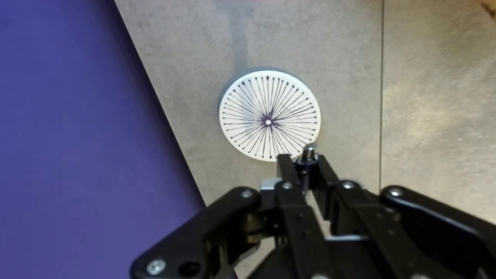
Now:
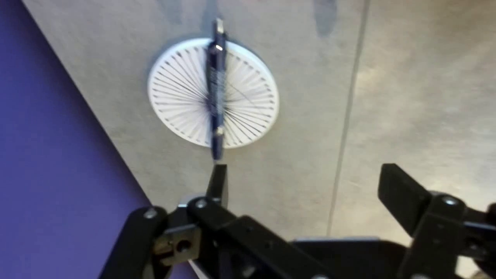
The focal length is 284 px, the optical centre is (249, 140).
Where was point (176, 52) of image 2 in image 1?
[242, 81]
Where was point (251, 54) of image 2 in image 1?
[297, 80]
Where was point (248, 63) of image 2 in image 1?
[295, 87]
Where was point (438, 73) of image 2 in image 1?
[453, 84]
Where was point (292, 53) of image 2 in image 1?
[329, 77]
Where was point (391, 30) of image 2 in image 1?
[406, 53]
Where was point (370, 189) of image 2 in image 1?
hidden
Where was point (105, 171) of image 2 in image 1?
[177, 188]
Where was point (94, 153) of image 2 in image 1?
[170, 172]
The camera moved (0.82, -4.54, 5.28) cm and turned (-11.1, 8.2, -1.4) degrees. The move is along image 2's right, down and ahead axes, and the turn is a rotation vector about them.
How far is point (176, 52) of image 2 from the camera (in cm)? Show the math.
Same point in image 1: (242, 81)
Lens distortion: small
Without the rotation = (242, 81) rotated by (11.1, -8.2, 1.4) degrees = (201, 18)
Disparity in y = 18 − 52 = -34 px
Pixels from centre = 18 − 140 = -122 px
Depth = (focal length × move down − pixels from centre × move ahead) / disparity = (284 × (-4.54) − (-122) × 5.28) / (-34) = (-1289.36 − (-644.16)) / (-34) = -645.2 / (-34) = 19.0 cm
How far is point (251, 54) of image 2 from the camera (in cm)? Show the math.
Same point in image 1: (297, 80)
Lens distortion: small
Without the rotation = (297, 80) rotated by (11.1, -8.2, 1.4) degrees = (260, 21)
Disparity in y = 21 − 54 = -33 px
Pixels from centre = 21 − 140 = -119 px
Depth = (focal length × move down − pixels from centre × move ahead) / disparity = (284 × (-4.54) − (-119) × 5.28) / (-33) = (-1289.36 − (-628.32)) / (-33) = -661.04 / (-33) = 20.0 cm
